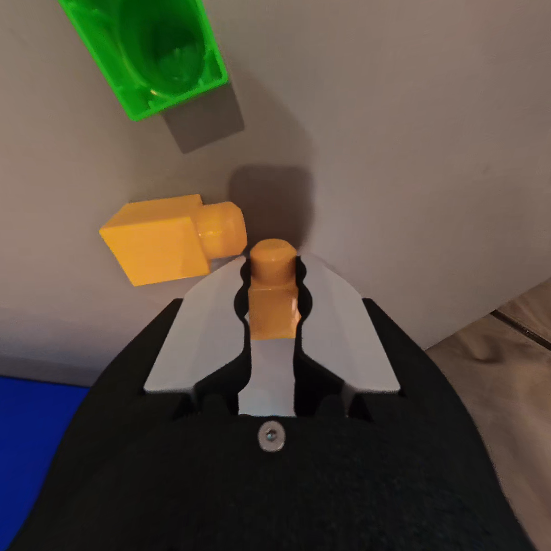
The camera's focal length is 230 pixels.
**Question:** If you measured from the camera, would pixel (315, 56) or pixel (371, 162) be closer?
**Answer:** pixel (315, 56)

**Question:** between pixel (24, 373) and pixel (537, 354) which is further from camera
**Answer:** pixel (537, 354)

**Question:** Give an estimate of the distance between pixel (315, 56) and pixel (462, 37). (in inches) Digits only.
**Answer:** 2.4

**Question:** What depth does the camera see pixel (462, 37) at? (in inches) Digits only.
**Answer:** 3.8

